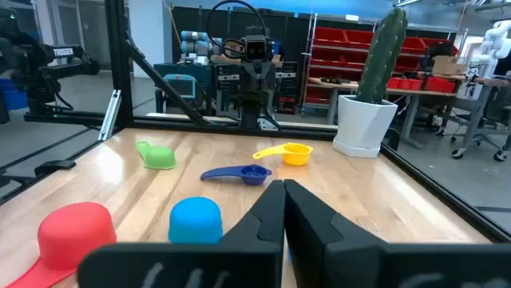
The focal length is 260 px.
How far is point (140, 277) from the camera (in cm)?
3.6
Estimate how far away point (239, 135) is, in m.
0.75
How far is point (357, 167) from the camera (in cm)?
59.2
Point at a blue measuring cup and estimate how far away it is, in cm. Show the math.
Pixel: (252, 173)
Endpoints: (202, 174), (270, 174)
Apparent span = 270 - 202 = 68 px
Physical span ≈ 12.7 cm
Distance = focal length · physical span / apparent span = 260 · 12.7 / 68 = 48.6 cm
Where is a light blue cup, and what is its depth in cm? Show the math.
Pixel: (196, 218)
Endpoints: (169, 220), (221, 220)
Apparent span = 221 - 169 = 52 px
Physical span ≈ 6.5 cm
Distance = focal length · physical span / apparent span = 260 · 6.5 / 52 = 32.5 cm
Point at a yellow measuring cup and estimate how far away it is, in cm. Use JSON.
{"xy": [295, 151], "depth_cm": 59.4}
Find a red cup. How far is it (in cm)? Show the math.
Pixel: (77, 230)
Endpoints: (40, 225), (74, 271)
Apparent span = √((74 - 40)² + (271 - 225)²) = 57 px
Physical span ≈ 6.2 cm
Distance = focal length · physical span / apparent span = 260 · 6.2 / 57 = 28.3 cm
